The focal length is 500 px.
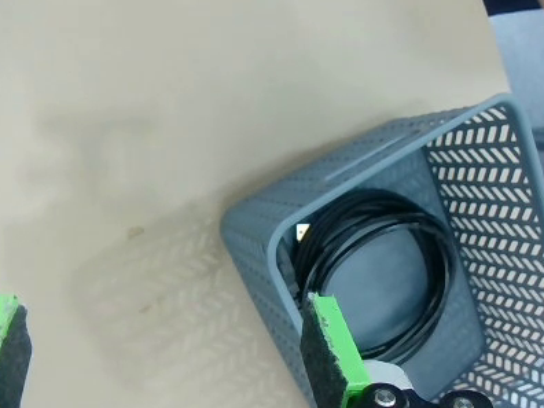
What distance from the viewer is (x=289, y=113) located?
1.197 feet

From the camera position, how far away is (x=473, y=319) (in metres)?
0.44

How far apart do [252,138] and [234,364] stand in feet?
0.57

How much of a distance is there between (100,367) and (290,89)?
26.9 cm

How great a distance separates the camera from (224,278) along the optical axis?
374 mm

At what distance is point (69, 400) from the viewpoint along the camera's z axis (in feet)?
1.27

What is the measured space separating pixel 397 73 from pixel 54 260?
0.30m

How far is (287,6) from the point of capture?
1.184 ft

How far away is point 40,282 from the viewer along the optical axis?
1.236ft

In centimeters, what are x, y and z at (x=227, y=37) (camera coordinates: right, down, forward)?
(-3.5, -12.5, 36.5)

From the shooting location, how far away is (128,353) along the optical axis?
382 millimetres

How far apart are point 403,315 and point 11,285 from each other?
336mm

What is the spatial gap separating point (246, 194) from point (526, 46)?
149.2cm

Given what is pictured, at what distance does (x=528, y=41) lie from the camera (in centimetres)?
146.7

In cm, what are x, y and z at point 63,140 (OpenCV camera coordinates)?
(-16.7, -4.9, 37.7)

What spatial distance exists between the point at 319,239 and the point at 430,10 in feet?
0.65

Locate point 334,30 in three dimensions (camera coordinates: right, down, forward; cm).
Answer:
(4.6, -13.0, 35.9)

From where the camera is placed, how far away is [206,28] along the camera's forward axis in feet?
1.20
